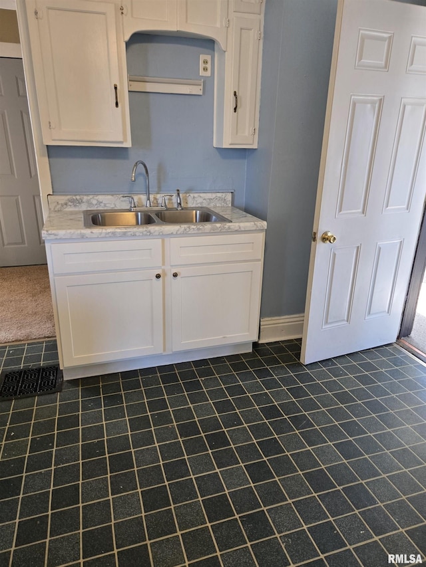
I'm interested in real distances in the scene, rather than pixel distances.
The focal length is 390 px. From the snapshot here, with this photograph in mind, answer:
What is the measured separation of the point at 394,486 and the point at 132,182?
2265 mm

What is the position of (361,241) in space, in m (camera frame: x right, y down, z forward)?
(0.91, -0.26, 2.42)

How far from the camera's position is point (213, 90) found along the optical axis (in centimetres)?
263

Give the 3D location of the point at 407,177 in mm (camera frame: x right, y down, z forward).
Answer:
(1197, -651, 2422)

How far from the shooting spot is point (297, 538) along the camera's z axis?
1447 millimetres

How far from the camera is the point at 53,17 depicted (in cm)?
212

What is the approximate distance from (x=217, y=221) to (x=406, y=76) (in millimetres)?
1325

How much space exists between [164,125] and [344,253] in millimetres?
1442

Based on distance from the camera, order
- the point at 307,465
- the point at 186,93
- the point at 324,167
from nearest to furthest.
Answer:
1. the point at 307,465
2. the point at 324,167
3. the point at 186,93

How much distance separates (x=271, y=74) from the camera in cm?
240

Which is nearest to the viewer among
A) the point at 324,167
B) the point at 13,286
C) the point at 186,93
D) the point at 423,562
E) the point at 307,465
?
the point at 423,562

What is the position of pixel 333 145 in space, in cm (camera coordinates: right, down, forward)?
(66, -75, 214)

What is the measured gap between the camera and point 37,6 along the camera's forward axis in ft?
6.84

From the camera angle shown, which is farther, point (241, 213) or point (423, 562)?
point (241, 213)

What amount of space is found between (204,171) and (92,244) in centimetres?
109

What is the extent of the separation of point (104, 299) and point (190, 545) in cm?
127

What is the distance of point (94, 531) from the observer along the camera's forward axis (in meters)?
1.45

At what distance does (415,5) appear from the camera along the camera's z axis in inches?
82.2

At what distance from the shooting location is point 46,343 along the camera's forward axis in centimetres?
273

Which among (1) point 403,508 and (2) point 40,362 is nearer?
(1) point 403,508

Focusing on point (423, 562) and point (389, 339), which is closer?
point (423, 562)

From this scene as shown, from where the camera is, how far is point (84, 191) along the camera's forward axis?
8.50 ft

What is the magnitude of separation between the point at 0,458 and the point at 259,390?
1.34 m
